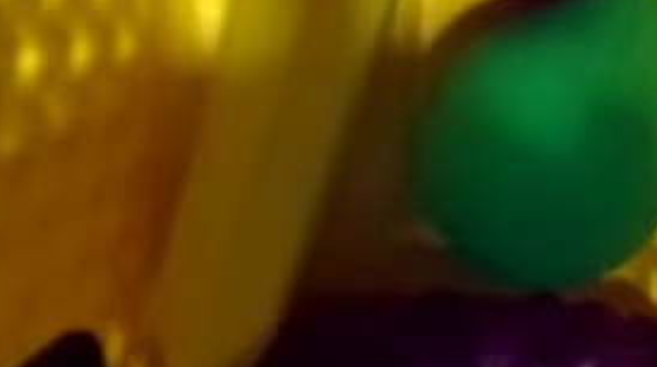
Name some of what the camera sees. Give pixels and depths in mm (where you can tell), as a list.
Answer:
- banana (272, 111)
- green pear (547, 135): 186 mm

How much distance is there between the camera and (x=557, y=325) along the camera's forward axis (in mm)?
206

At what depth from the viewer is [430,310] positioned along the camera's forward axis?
0.208m

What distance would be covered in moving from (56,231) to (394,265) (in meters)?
0.094

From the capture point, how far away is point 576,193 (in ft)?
0.621

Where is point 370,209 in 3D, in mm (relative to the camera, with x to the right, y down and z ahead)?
(10, 6, 226)

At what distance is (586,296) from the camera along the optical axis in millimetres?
232

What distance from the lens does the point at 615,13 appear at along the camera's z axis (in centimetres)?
19.4

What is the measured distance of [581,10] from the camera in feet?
0.631

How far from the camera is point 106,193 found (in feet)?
0.580

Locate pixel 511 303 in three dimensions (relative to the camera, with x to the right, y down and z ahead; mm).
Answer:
(42, 28, 211)

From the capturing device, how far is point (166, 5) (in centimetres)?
19.5

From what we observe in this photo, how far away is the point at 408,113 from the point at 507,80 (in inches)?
1.38
